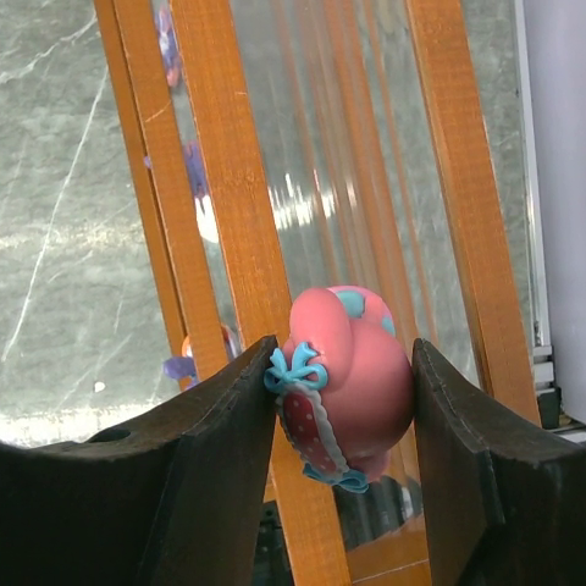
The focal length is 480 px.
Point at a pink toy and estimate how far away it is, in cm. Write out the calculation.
Position in the image: (343, 390)
Opposite edges: (306, 291), (376, 477)
Apparent size = √((376 − 306)² + (477 − 291)²) = 199 px
Physical size ≈ 5.4 cm
Distance = focal length × physical size / apparent size = 480 × 5.4 / 199 = 13.0 cm
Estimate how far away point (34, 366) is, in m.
0.42
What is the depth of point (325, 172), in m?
0.46
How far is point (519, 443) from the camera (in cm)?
7.0
